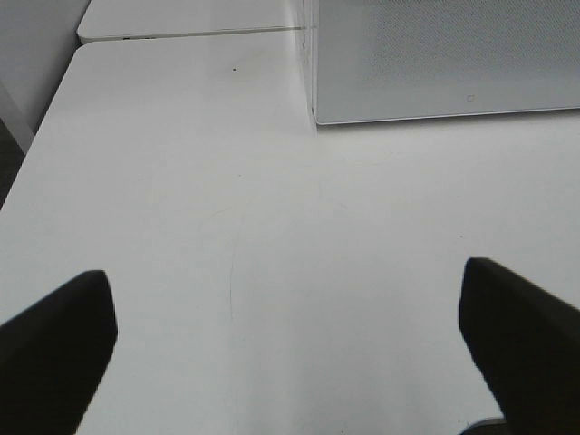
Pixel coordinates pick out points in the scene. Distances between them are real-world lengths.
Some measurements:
straight-line distance the point at [27, 201] to the point at [410, 367] ... 41.9 cm
closest to lens, the point at [333, 256] or the point at [410, 367] ... the point at [410, 367]
far object the point at [91, 27] vs the point at [72, 233] ... the point at [91, 27]
